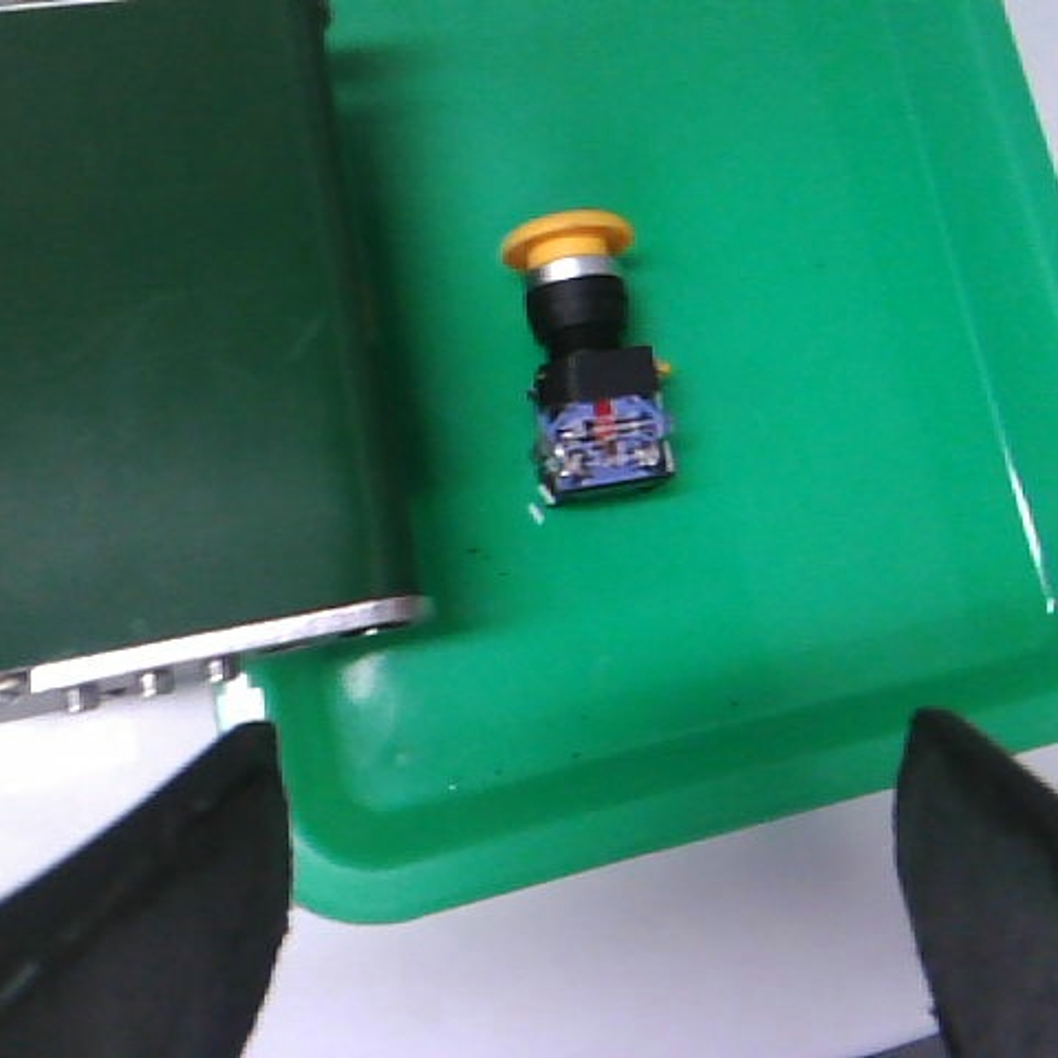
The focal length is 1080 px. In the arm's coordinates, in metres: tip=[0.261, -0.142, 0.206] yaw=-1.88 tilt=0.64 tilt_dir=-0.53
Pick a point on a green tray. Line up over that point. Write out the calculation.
Green tray: at (904, 519)
Spot straight below the gripper: (511, 803)
Offset right in the picture ≈ 0.121 m
Offset up in the picture ≈ 0.082 m
Picture right, in the arm's axes = (cos(yaw), sin(yaw)) = (cos(-1.88), sin(-1.88)) = (-0.304, -0.953)
Picture up, in the arm's axes = (-sin(yaw), cos(yaw)) = (0.953, -0.304)
Move = offset right × picture right + offset up × picture up = 0.121 × (-0.304, -0.953) + 0.082 × (0.953, -0.304) = (0.041, -0.140) m
Goal = tip + move = (0.261, -0.142) + (0.041, -0.140) = (0.302, -0.282) m
Length of the move = √(0.041² + (-0.140)²) = 0.146 m
Lined up to begin with (within 0.02 m)? 0.146 ≥ 0.02, so no
